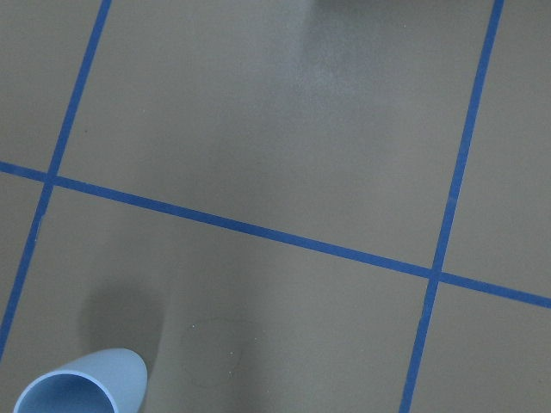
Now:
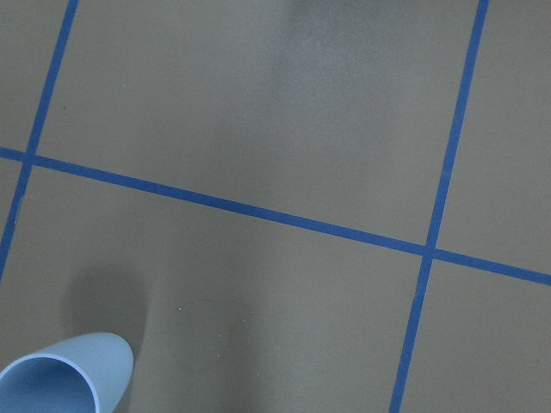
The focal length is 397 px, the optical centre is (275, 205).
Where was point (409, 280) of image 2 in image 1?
[415, 303]
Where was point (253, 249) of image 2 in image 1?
[265, 270]
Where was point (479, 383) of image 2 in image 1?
[483, 403]
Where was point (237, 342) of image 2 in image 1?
[248, 360]
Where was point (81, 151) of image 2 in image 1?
[101, 172]
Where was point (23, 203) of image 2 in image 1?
[44, 222]
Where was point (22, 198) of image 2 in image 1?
[43, 217]
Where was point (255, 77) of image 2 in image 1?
[269, 104]
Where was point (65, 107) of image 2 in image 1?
[86, 130]
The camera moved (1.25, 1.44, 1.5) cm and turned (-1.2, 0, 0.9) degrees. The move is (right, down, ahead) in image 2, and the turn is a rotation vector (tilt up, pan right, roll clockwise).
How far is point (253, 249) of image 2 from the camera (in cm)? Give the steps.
In image 1: (265, 270)
Lens distortion: small
Without the rotation = (265, 270) rotated by (1.2, 0, -0.9) degrees = (266, 262)
Shift in x = 266 − 253 = 13 px
Pixels from centre = 266 − 275 = -9 px
Depth = (focal length × move right − pixels from centre × move ahead) ÷ shift = (397 × 1.25 − (-9) × 1.5) ÷ 13 = (496.25 − (-13.5)) ÷ 13 = 509.75 ÷ 13 = 39.2 cm
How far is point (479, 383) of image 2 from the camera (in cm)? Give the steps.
In image 1: (483, 403)
Lens distortion: small
Without the rotation = (483, 403) rotated by (1.2, 0, -0.9) degrees = (484, 389)
Shift in y = 389 − 383 = 6 px, too small to triangulate
Depth ≈ 38.3 cm
